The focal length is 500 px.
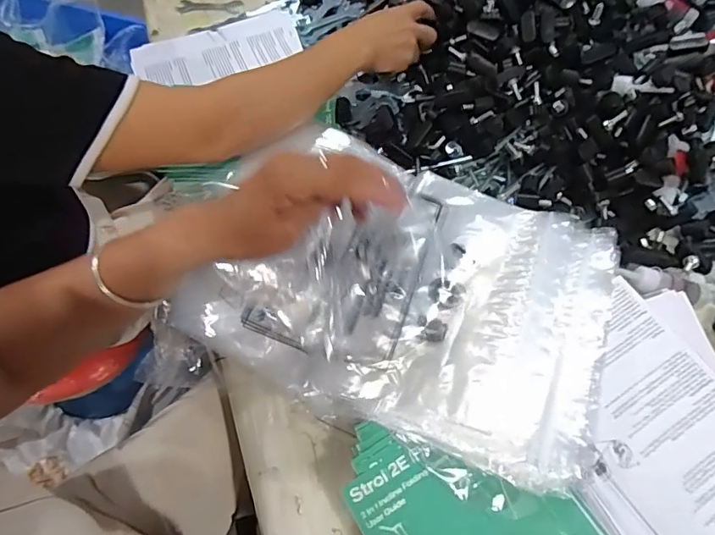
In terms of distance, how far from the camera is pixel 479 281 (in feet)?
1.496

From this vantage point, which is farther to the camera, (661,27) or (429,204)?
(661,27)

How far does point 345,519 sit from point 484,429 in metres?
0.137

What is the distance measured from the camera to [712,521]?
1.265 feet

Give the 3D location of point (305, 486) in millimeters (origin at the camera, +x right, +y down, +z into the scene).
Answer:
(-43, 181, 409)

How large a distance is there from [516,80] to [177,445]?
0.544 metres

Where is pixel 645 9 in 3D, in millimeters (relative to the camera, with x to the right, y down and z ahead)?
(360, -322, 619)

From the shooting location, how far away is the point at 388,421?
39.0 centimetres

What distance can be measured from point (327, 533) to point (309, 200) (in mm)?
265

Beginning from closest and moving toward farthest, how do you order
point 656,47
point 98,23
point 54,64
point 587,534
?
point 587,534
point 54,64
point 656,47
point 98,23

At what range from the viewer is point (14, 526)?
0.268 meters

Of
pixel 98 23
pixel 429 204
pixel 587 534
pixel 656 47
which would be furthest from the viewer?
pixel 98 23

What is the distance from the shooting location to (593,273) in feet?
1.471

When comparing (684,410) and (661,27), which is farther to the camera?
(661,27)

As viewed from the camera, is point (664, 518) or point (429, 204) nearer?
point (664, 518)

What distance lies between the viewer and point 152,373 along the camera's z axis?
1013 mm

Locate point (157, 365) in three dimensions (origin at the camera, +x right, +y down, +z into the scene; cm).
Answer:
(-41.0, 20.1, 102.0)

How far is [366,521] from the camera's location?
0.346 m

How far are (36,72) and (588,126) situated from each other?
0.537 metres

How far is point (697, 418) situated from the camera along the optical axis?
1.377 feet

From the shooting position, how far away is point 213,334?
48.1 cm

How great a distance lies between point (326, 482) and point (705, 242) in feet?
1.550

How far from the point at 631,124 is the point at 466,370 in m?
0.343
